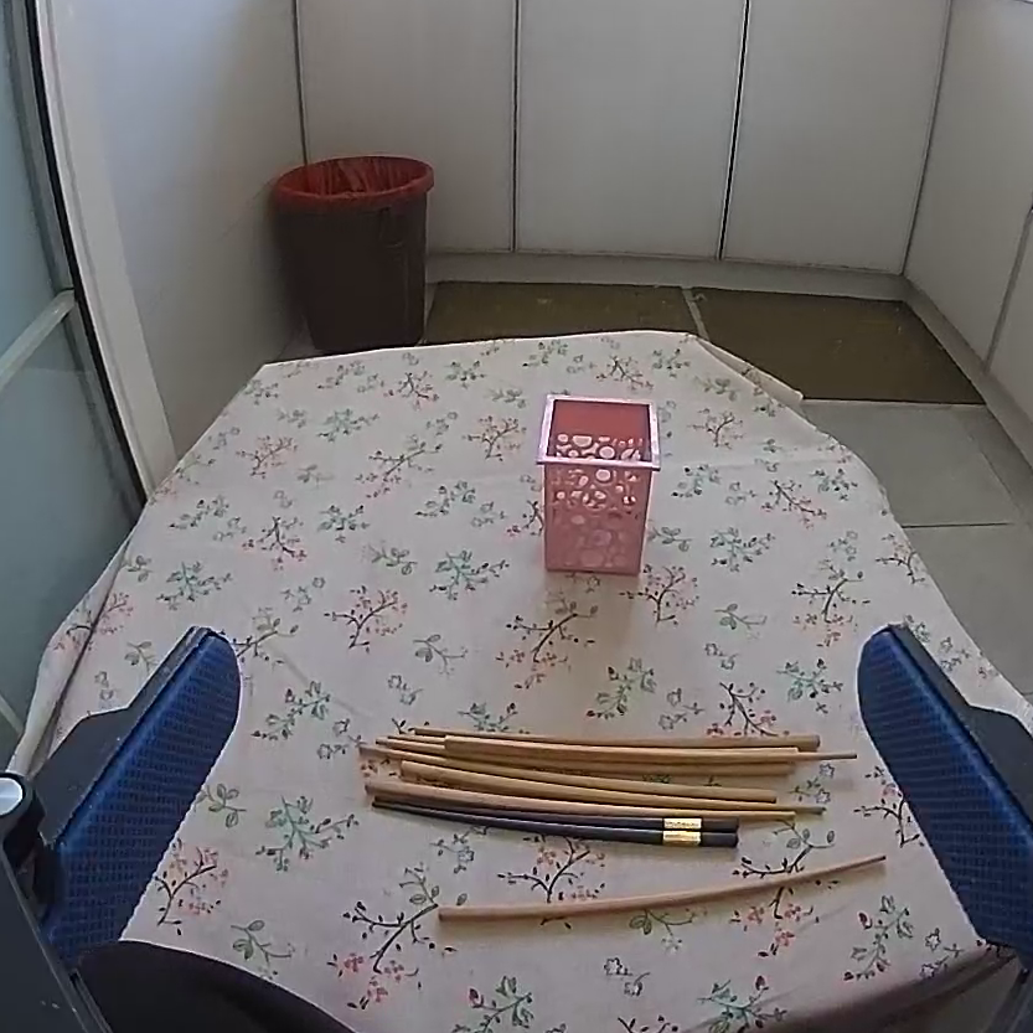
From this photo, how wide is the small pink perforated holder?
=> Around 6.3 cm, I'd say.
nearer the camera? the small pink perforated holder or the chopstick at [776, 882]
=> The chopstick is the nearer one.
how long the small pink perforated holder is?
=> It's about 11.3 cm long.
